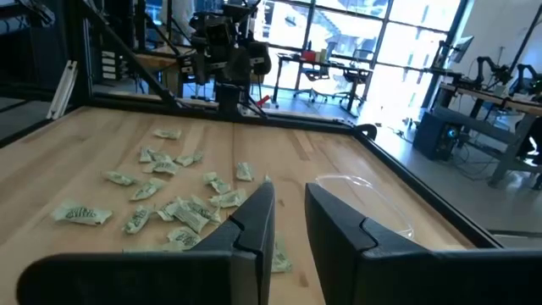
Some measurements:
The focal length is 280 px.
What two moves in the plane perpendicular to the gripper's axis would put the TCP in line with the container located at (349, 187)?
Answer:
13.5 cm right, 18.2 cm down
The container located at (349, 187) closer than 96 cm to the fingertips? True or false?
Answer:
true
